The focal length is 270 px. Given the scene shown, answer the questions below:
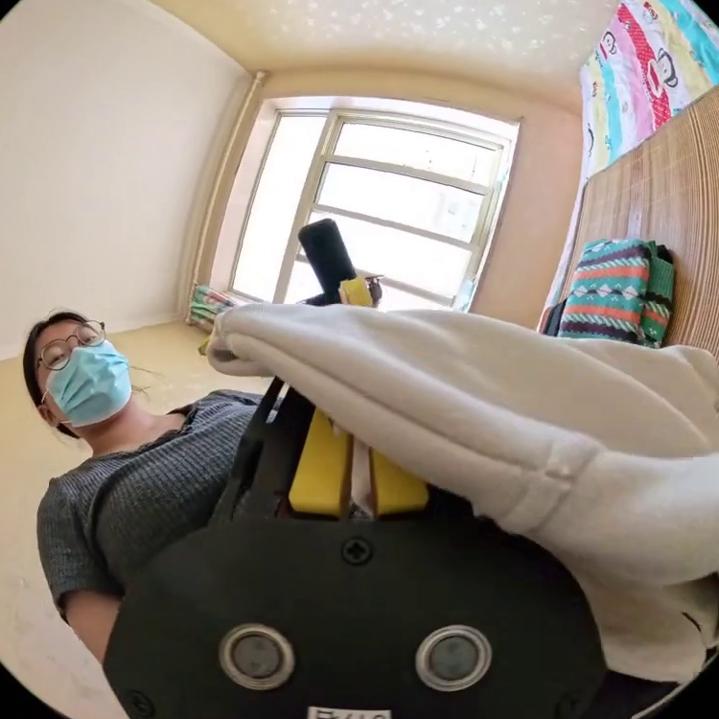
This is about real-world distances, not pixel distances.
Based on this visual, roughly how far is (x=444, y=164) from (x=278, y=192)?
1475 mm

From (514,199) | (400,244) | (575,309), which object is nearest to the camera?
(575,309)

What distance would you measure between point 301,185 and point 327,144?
0.44 metres

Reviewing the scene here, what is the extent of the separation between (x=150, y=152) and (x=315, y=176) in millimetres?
1370

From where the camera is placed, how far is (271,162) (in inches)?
80.82

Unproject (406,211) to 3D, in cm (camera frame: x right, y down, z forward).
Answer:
(37.2, -113.5, 186.1)

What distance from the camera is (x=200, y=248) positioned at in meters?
2.08

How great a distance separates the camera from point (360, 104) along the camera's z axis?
157.7cm

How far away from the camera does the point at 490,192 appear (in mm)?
1632

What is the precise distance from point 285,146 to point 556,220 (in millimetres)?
2368

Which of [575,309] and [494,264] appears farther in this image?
[494,264]

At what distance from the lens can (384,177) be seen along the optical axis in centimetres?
183.4

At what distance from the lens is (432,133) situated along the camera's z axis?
162.1 centimetres

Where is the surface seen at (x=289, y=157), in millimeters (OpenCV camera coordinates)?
(-648, -1855, 2004)

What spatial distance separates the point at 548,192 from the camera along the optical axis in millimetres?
1290

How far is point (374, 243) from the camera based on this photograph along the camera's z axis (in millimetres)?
1993

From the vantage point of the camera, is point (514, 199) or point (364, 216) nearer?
point (514, 199)

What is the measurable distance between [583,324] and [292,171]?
2484mm

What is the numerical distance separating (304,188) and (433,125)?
47.33 inches

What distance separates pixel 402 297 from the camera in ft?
6.58

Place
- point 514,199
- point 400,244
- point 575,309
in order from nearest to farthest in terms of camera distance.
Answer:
1. point 575,309
2. point 514,199
3. point 400,244

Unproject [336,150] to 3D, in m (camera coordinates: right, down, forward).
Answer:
(-0.188, -1.794, 1.893)
